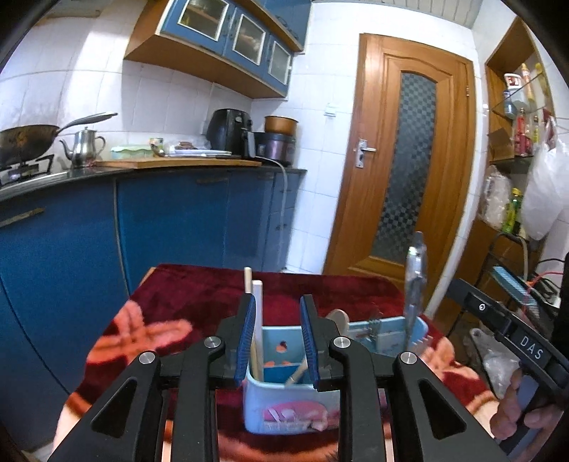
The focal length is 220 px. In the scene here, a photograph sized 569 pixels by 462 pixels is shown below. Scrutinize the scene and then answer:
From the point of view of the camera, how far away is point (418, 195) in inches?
45.47

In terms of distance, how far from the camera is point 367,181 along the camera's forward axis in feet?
4.048

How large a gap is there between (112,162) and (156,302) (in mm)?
483

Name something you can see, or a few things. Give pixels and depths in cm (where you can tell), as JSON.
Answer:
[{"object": "red cloth table", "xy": [199, 290], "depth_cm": 36.4}, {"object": "light blue utensil caddy", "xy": [285, 402], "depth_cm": 13.0}, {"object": "fork", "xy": [374, 318]}, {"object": "wok", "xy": [24, 138]}, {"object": "wooden spoon", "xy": [337, 316]}, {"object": "wooden door", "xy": [409, 170], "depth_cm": 112.9}]

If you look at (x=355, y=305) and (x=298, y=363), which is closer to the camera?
(x=298, y=363)

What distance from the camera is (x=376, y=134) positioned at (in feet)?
3.678

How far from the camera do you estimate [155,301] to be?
1.017 feet

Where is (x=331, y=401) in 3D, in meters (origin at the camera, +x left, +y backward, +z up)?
(-0.041, -0.135, -0.122)

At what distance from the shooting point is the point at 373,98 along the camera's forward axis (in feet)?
3.433

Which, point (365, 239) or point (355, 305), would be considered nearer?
point (355, 305)

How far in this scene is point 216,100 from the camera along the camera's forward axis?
3.799ft

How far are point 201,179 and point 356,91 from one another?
116.0 cm

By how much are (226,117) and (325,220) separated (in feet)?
3.084

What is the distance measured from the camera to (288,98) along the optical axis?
1355mm

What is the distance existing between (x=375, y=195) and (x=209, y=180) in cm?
98.5

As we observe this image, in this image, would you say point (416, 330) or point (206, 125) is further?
point (206, 125)

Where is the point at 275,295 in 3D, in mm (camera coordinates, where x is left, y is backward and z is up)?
(8, -392, -95)

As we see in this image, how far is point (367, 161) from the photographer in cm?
119.4
